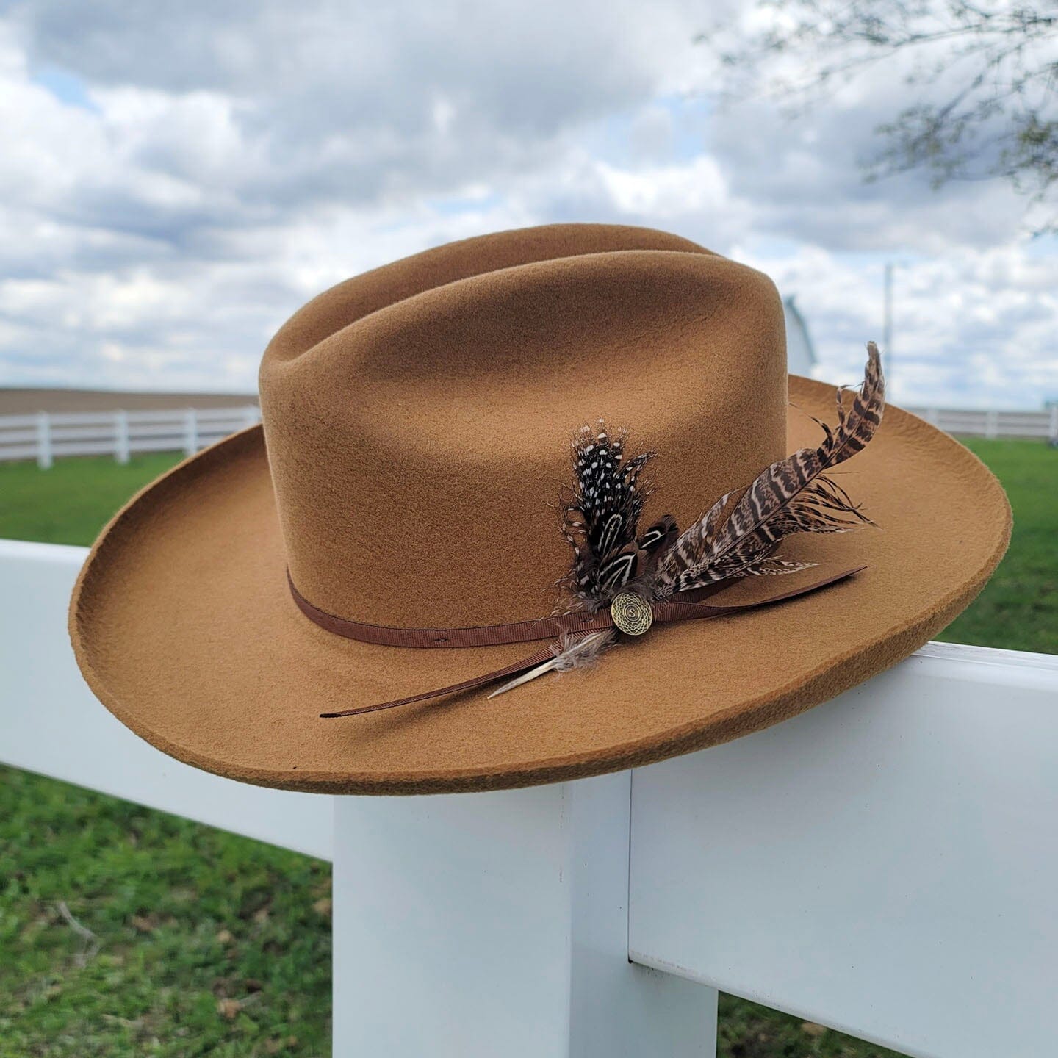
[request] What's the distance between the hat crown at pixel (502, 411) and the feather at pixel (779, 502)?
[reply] About 4.2 inches, straight-line.
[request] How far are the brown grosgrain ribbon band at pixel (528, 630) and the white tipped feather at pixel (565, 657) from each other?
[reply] That's roughly 1.0 inches.
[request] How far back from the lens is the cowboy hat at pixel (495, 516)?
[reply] 20.6 inches, roughly.
